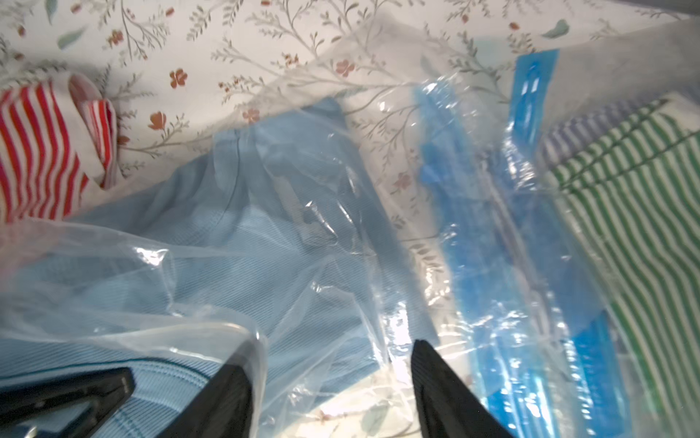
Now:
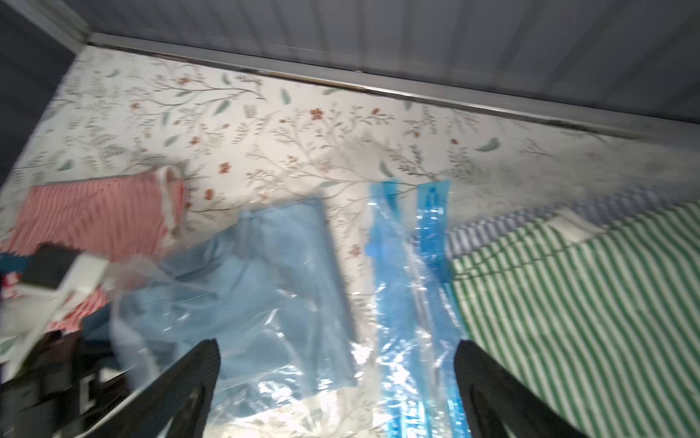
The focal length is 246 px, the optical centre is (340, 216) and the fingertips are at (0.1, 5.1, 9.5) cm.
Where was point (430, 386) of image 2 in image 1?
[542, 339]
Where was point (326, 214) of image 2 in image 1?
[354, 134]
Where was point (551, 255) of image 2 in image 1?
[668, 150]
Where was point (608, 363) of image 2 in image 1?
out of view
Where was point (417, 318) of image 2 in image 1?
[508, 256]
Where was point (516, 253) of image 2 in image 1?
[625, 154]
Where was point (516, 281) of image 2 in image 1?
[630, 188]
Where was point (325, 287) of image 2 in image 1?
[376, 227]
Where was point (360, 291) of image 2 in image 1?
[418, 234]
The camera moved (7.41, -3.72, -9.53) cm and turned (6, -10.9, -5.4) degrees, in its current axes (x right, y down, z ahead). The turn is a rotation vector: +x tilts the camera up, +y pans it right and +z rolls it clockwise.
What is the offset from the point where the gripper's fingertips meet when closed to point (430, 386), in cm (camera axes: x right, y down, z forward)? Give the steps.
Match in image 1: (542, 339)
Lens distortion: small
Without the rotation = (542, 339) rotated by (-6, 10.9, 5.4) degrees = (638, 432)
Shift in x = 638 − 430 = 208 px
Pixels from centre = 638 − 340 = 298 px
Depth = (focal length × move right − pixels from centre × move ahead) / shift = (246 × 7.41 − 298 × (-9.53)) / 208 = (1822.86 − (-2839.94)) / 208 = 4662.8 / 208 = 22.4 cm
Right of the camera ≈ 8.3 cm
Down from the camera ≈ 14.5 cm
Offset = (right, down, depth) − fingertips = (8.3, 14.5, 22.4) − (0.1, 5.1, 9.5) = (8.2, 9.4, 12.9) cm
Would the fingertips close on that exact spot? no
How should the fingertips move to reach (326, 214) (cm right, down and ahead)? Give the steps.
Match in image 1: (354, 134)
Lens distortion: small
Without the rotation = (354, 134) rotated by (-6, 10.9, 5.4) degrees = (408, 164)
Shift in x = 408 − 326 = 82 px
Pixels from centre = 408 − 340 = 68 px
Depth = (focal length × move right − pixels from centre × move ahead) / shift = (246 × 7.41 − 68 × (-9.53)) / 82 = (1822.86 − (-648.04)) / 82 = 2470.9 / 82 = 30.1 cm
Right of the camera = (x − centre x) × depth / focal length = (326 − 340) × 30.1 / 246 = -1.7 cm
Down from the camera = (y − centre y) × depth / focal length = (214 − 216) × 30.1 / 246 = -0.2 cm
Offset = (right, down, depth) − fingertips = (-1.7, -0.2, 30.1) − (0.1, 5.1, 9.5) = (-1.8, -5.3, 20.6) cm
Would the fingertips close on that exact spot? no
